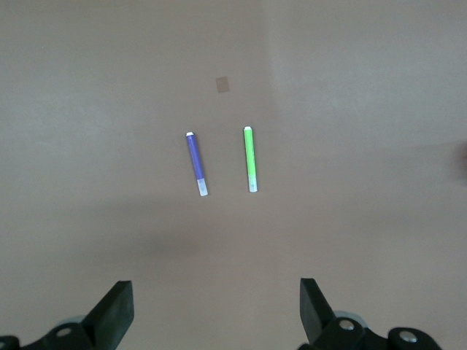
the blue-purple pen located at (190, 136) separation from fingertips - 0.44 metres
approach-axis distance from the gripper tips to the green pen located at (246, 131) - 0.42 metres
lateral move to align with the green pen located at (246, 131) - 0.03 metres to the right
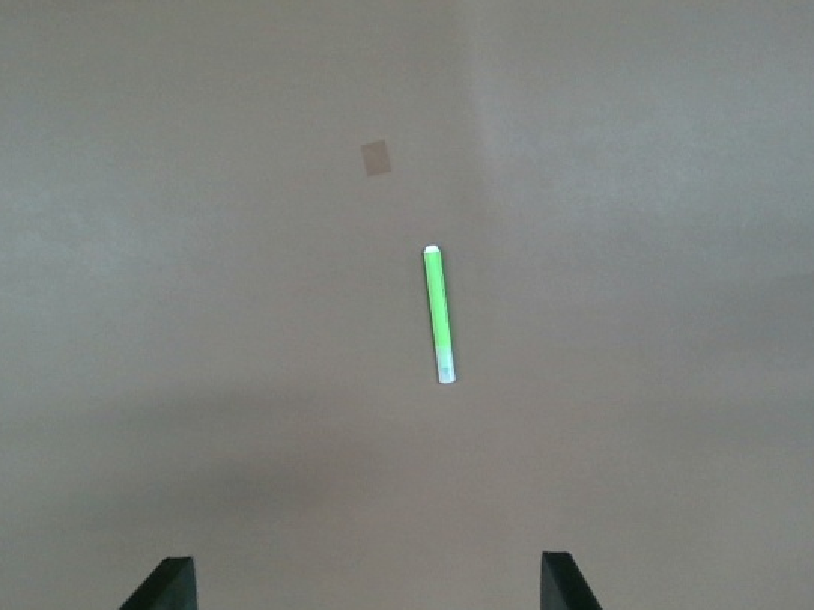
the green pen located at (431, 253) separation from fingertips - 0.42 metres
